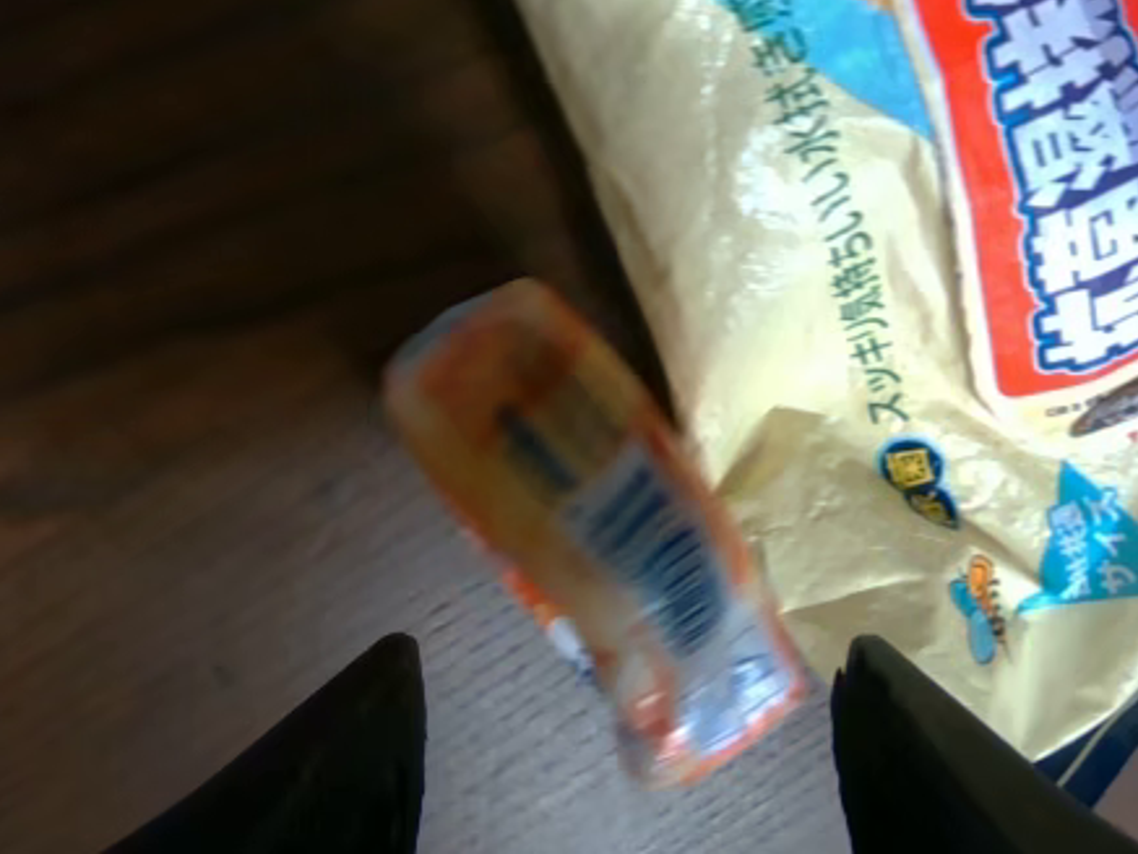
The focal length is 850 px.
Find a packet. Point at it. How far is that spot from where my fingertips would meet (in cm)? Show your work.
Where the fingertips would meet: pixel (614, 686), depth ≈ 9.5 cm
Packet: pixel (532, 428), depth ≈ 10.9 cm
Ahead = object depth - fingertip depth = 10.9 - 9.5 = 1.4 cm
Right of the fingertips ≈ -1.1 cm
Down from the fingertips ≈ -2.8 cm
Total distance = sqrt(ahead^2 + right^2 + down^2) = sqrt(1.4^2 + (-1.1)^2 + (-2.8)^2) = 3.3 cm
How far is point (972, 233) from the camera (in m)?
0.13
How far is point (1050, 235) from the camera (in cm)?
13.0
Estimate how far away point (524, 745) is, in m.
0.17
